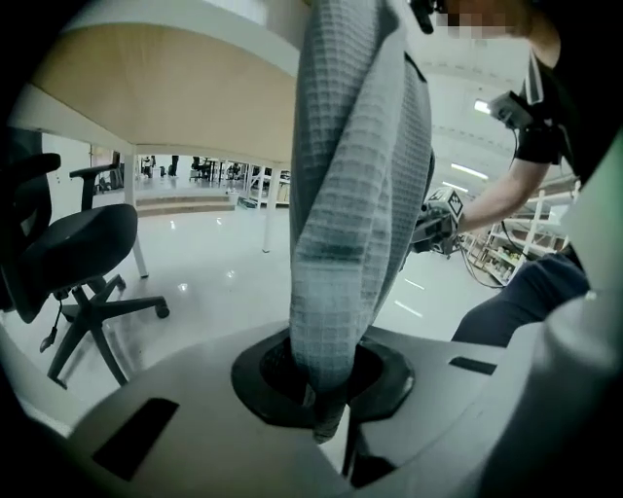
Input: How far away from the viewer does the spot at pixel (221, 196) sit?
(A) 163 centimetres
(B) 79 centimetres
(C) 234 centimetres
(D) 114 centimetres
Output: C
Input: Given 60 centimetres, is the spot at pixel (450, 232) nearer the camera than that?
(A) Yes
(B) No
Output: A
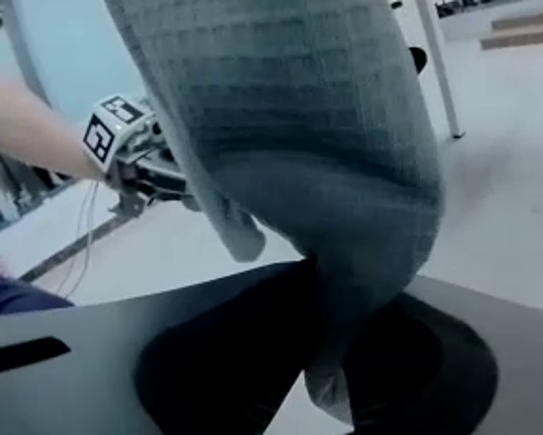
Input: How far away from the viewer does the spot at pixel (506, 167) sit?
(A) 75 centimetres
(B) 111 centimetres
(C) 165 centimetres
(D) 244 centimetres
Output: A
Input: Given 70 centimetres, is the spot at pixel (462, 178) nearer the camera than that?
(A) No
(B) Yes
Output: A
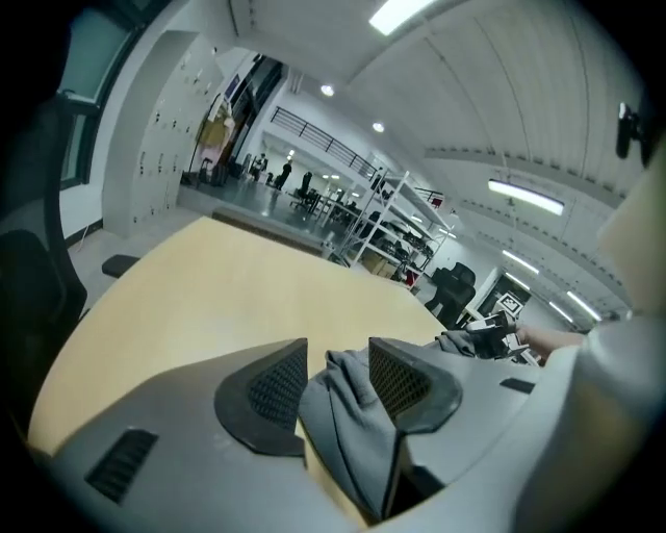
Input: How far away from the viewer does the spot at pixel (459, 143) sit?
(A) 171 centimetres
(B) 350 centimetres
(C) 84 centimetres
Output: A
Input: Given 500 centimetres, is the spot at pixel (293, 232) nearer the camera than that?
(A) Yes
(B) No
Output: A
